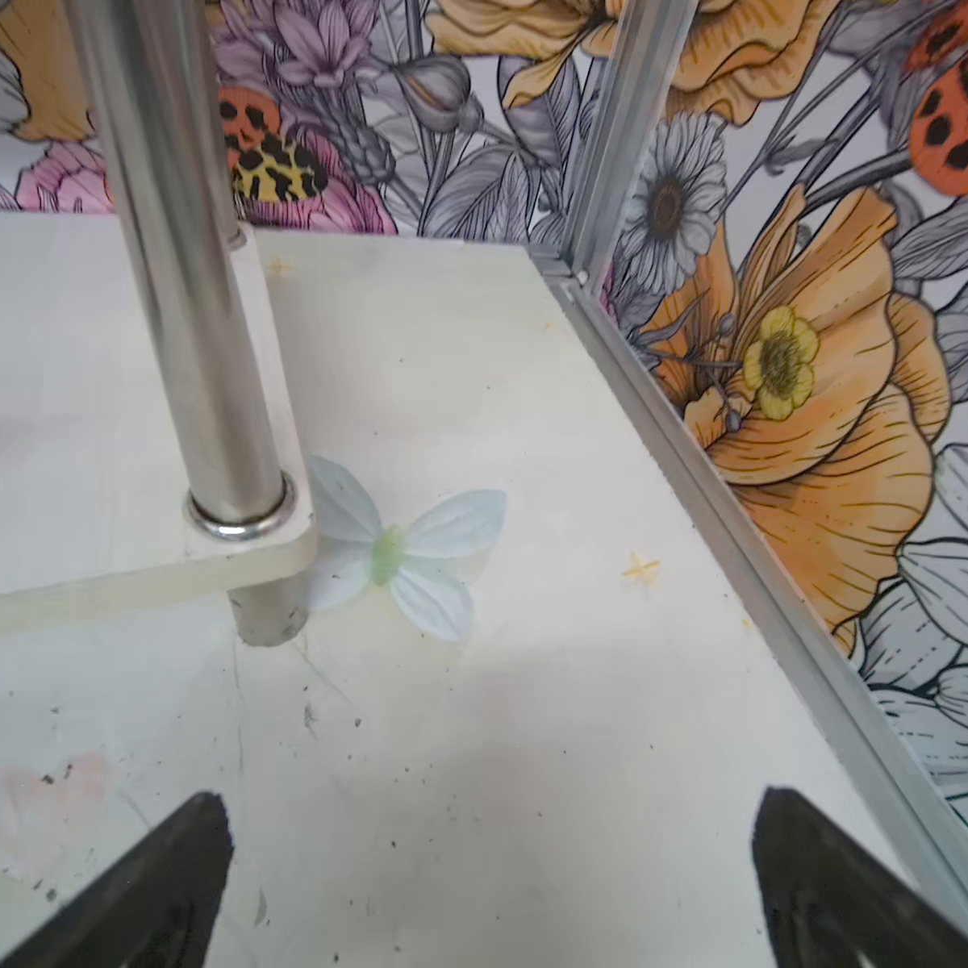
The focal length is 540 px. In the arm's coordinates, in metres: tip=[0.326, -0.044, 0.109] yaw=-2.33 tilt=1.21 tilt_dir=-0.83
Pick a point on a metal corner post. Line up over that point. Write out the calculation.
Metal corner post: at (139, 38)
Going straight down, the gripper lands at: (432, 916)
Offset right in the picture ≈ -0.066 m
Offset up in the picture ≈ 0.080 m
Picture right, in the arm's axes = (cos(yaw), sin(yaw)) = (cos(-2.33), sin(-2.33)) = (-0.688, -0.725)
Picture up, in the arm's axes = (-sin(yaw), cos(yaw)) = (0.725, -0.688)
Move = offset right × picture right + offset up × picture up = -0.066 × (-0.688, -0.725) + 0.080 × (0.725, -0.688) = (0.103, -0.007) m
Target = tip + move = (0.326, -0.044) + (0.103, -0.007) = (0.429, -0.051) m
Distance to move = √(0.103² + (-0.007)²) = 0.103 m
Lined up already (within 0.02 m)? 0.103 ≥ 0.02, so no
